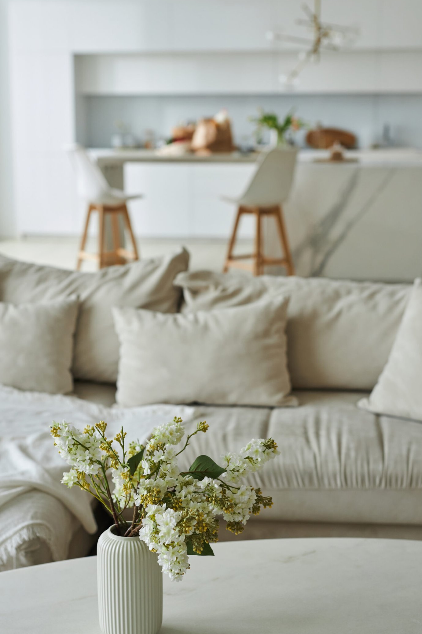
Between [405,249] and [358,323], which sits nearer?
[358,323]

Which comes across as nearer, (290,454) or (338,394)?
(290,454)

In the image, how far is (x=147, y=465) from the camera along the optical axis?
1022mm

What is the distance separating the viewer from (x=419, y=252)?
5.53 meters

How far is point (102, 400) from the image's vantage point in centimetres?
248

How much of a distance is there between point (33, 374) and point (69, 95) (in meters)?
5.60

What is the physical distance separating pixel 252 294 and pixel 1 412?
0.89 metres

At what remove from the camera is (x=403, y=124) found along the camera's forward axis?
785 centimetres

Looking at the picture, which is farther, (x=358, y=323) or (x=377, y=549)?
(x=358, y=323)

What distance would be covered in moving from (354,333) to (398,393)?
30cm

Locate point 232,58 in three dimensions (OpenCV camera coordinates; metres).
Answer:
(0.21, -2.55, 7.61)

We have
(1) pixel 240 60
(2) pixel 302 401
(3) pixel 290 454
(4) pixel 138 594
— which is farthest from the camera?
(1) pixel 240 60

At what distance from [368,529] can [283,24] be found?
6128mm

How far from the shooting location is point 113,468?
41.6 inches

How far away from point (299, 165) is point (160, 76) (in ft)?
9.20

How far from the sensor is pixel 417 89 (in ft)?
24.4

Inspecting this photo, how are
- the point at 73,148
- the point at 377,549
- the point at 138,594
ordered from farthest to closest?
the point at 73,148 → the point at 377,549 → the point at 138,594

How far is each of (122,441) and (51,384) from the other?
141 cm

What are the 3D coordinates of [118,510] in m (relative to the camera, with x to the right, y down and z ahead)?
(-0.13, 0.28, 1.10)

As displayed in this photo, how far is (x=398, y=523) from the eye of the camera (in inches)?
79.1

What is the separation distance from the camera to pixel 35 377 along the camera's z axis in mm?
2447

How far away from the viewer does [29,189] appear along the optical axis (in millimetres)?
7720

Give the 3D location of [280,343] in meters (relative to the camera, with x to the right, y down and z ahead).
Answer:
(0.22, 0.08, 2.39)
